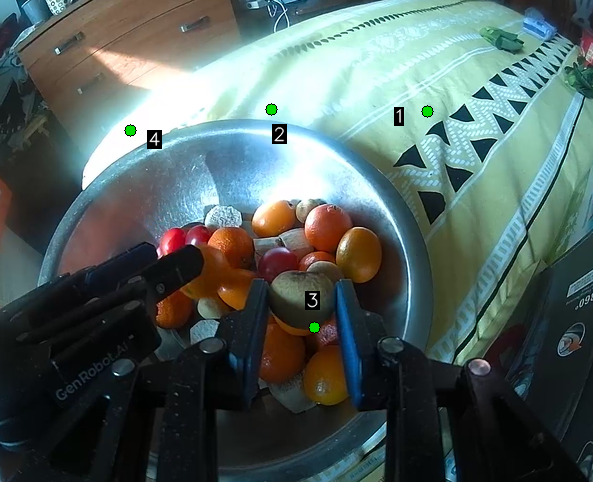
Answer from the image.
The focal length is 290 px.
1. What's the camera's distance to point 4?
39.8 cm
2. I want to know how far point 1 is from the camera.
33.7 cm
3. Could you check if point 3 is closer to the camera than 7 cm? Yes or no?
No
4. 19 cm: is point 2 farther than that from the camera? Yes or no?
Yes
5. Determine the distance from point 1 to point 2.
21.3 cm
